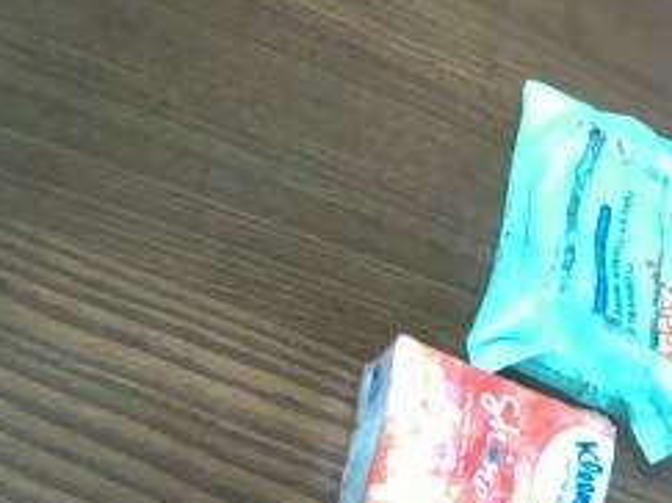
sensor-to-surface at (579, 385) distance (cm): 28
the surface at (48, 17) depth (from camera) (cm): 29
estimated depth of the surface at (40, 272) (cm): 25
